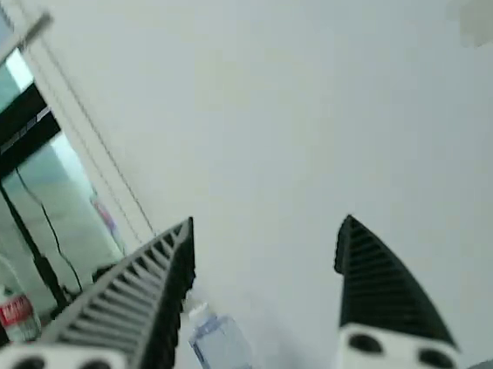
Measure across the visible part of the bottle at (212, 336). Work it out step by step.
Physical size ≈ 6.8 cm
Opposite edges: (191, 336), (243, 336)
Apparent size = 243 - 191 = 52 px
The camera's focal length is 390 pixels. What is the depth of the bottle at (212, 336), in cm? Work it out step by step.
Depth = focal length · physical size / apparent size = 390 · 6.8 / 52 = 51.0 cm
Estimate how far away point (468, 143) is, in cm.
49.7
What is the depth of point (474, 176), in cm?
49.6
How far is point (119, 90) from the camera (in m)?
0.696
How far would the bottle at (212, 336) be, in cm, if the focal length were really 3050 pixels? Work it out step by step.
Depth = focal length · physical size / apparent size = 3050 · 6.8 / 52 = 398.8 cm
